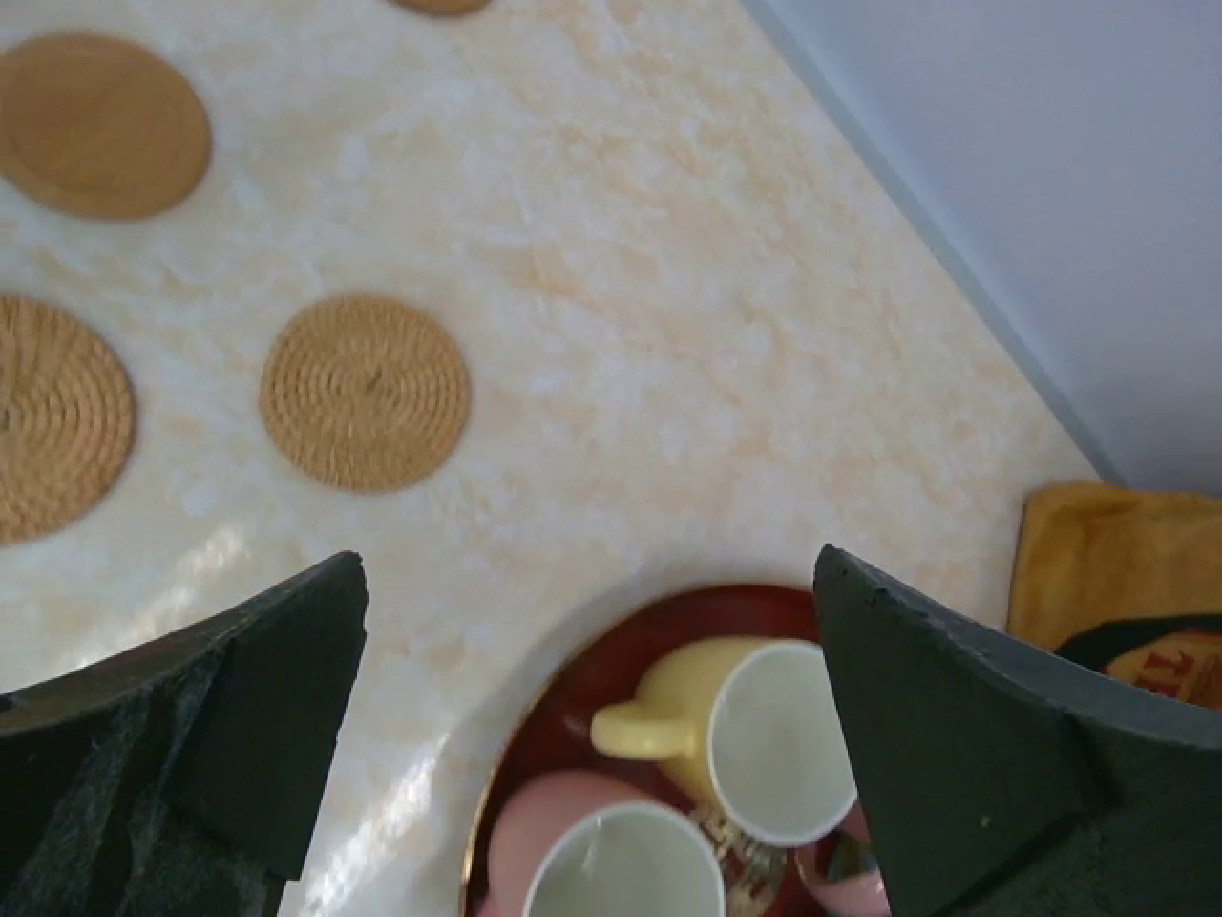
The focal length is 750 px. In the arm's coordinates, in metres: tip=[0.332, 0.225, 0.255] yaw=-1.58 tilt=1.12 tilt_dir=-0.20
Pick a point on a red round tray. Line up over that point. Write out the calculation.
Red round tray: at (600, 677)
Where the gripper would land: (411, 599)
Gap right in the image ≈ 0.097 m
Gap up in the image ≈ -0.037 m
Image right, in the arm's axes = (cos(yaw), sin(yaw)) = (cos(-1.58), sin(-1.58)) = (-0.009, -1.000)
Image up, in the arm's axes = (-sin(yaw), cos(yaw)) = (1.000, -0.009)
Move = gap right · image right + gap up · image up = 0.097 · (-0.009, -1.000) + (-0.037) · (1.000, -0.009) = (-0.038, -0.097) m
New position = tip + move = (0.332, 0.225) + (-0.038, -0.097) = (0.294, 0.128) m
Length of the move = √((-0.038)² + (-0.097)²) = 0.104 m
Lined up before moving (within 0.02 m)? 0.104 ≥ 0.02, so no
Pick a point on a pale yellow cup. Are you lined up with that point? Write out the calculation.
Pale yellow cup: at (736, 717)
Where the gripper would land: (411, 599)
Gap right in the image ≈ 0.148 m
Gap up in the image ≈ -0.054 m
Image right, in the arm's axes = (cos(yaw), sin(yaw)) = (cos(-1.58), sin(-1.58)) = (-0.009, -1.000)
Image up, in the arm's axes = (-sin(yaw), cos(yaw)) = (1.000, -0.009)
Move = gap right · image right + gap up · image up = 0.148 · (-0.009, -1.000) + (-0.054) · (1.000, -0.009) = (-0.055, -0.148) m
New position = tip + move = (0.332, 0.225) + (-0.055, -0.148) = (0.277, 0.077) m
Length of the move = √((-0.055)² + (-0.148)²) = 0.158 m
Lined up (within 0.02 m)? 0.158 ≥ 0.02, so no
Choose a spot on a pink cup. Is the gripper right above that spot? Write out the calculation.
Pink cup: at (621, 854)
Where the gripper would land: (411, 599)
Gap right in the image ≈ 0.100 m
Gap up in the image ≈ -0.117 m
Image right, in the arm's axes = (cos(yaw), sin(yaw)) = (cos(-1.58), sin(-1.58)) = (-0.009, -1.000)
Image up, in the arm's axes = (-sin(yaw), cos(yaw)) = (1.000, -0.009)
Move = gap right · image right + gap up · image up = 0.100 · (-0.009, -1.000) + (-0.117) · (1.000, -0.009) = (-0.118, -0.099) m
New position = tip + move = (0.332, 0.225) + (-0.118, -0.099) = (0.214, 0.126) m
Length of the move = √((-0.118)² + (-0.099)²) = 0.154 m
Lined up (within 0.02 m)? 0.154 ≥ 0.02, so no
